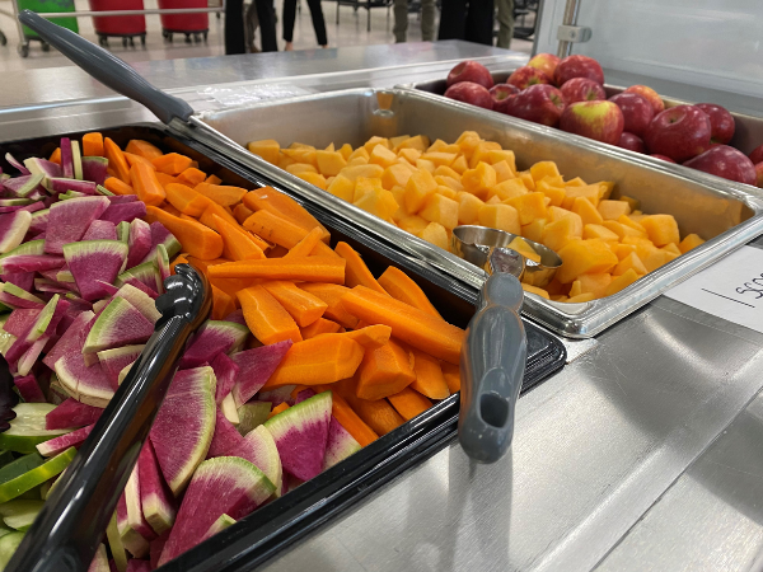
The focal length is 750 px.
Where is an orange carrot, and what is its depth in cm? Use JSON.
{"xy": [285, 270], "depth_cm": 48.6}
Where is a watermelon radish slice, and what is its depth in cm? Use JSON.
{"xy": [185, 426], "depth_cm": 37.7}
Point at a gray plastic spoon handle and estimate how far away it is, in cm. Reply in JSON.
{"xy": [491, 369], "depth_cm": 32.6}
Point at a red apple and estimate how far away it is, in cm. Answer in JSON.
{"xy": [725, 164], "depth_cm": 75.6}
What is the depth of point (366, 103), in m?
0.950
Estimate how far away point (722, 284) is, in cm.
53.3
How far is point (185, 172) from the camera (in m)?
0.655
